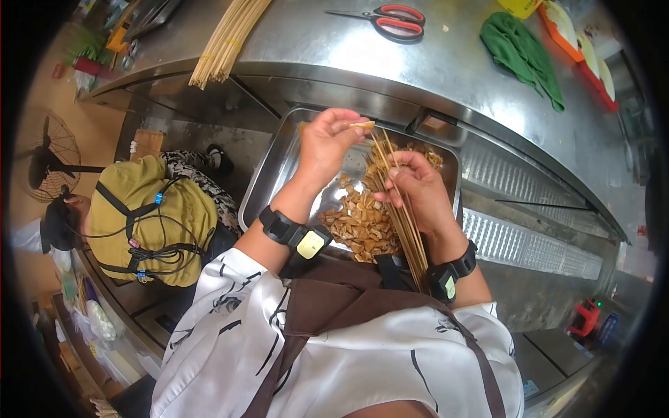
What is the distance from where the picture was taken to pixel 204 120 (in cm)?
99.2

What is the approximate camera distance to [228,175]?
1.06 metres

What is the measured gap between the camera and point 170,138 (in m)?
1.15

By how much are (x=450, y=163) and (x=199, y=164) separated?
0.97 metres

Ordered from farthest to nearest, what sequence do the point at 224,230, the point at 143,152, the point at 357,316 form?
the point at 143,152 > the point at 224,230 > the point at 357,316

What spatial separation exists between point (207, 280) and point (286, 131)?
325mm

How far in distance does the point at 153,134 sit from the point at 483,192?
5.744ft

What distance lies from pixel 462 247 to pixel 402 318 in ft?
0.52

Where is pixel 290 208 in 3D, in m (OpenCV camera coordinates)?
(-0.059, 0.009, 0.274)

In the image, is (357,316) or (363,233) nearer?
(357,316)

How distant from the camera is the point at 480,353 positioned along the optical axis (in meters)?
0.15

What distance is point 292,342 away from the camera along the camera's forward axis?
15.2 cm

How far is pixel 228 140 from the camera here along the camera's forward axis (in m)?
1.07

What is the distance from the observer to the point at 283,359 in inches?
5.41

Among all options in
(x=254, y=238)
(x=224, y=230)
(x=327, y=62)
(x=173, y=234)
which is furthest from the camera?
(x=224, y=230)

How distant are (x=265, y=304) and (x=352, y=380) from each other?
0.10m

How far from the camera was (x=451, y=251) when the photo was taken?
26.3 cm

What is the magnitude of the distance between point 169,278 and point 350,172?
633mm

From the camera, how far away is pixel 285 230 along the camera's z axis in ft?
0.90

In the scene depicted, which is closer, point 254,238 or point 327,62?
point 327,62

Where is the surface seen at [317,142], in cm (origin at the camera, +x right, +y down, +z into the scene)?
(-2.5, -7.7, 27.2)

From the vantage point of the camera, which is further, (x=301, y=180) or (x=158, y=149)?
(x=158, y=149)

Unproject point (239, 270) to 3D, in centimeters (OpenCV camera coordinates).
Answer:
(-13.2, 9.3, 26.0)
